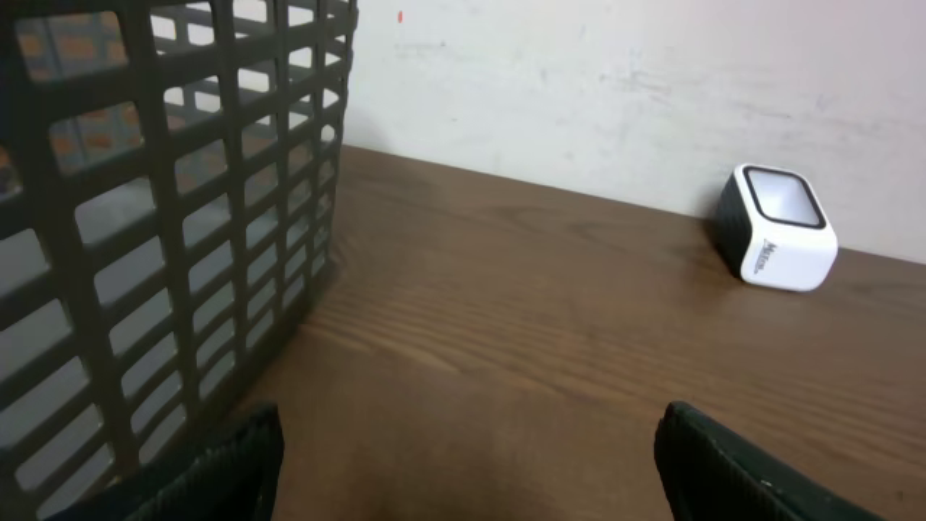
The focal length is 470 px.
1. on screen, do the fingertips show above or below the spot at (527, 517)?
above
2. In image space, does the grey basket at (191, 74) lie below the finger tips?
no
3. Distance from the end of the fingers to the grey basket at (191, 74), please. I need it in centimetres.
13.7cm
